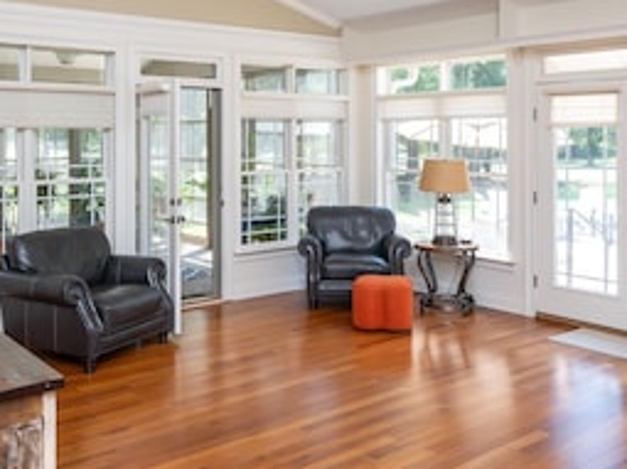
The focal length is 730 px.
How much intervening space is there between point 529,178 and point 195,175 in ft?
9.68

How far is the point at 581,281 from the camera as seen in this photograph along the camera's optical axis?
20.0 ft

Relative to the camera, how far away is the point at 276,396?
4.45 meters

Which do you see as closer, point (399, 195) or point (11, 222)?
point (11, 222)

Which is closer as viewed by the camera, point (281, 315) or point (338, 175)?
point (281, 315)

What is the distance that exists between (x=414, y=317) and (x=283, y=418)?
8.24ft

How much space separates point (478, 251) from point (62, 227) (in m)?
3.65

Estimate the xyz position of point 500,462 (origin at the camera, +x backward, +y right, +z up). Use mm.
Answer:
(-3599, 871, -1054)

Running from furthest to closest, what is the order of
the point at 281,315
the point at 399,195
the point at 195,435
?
the point at 399,195
the point at 281,315
the point at 195,435

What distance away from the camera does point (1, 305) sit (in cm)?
558

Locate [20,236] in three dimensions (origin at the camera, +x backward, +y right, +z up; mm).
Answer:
(-5315, -2161, -4)

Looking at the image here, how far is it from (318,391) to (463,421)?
90 cm

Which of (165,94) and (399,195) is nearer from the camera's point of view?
(165,94)

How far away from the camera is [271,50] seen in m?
6.98

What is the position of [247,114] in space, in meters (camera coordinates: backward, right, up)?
(-6.86, -0.65, 1.17)

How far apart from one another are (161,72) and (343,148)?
2255 millimetres

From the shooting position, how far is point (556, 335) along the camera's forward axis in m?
5.84

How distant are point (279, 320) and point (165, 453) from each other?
2.62m

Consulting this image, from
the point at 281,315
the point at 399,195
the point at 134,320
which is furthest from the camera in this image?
the point at 399,195

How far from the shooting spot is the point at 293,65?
7155 millimetres

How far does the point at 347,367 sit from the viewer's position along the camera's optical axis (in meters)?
5.01

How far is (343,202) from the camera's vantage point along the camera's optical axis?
7.79m

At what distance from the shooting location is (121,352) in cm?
535
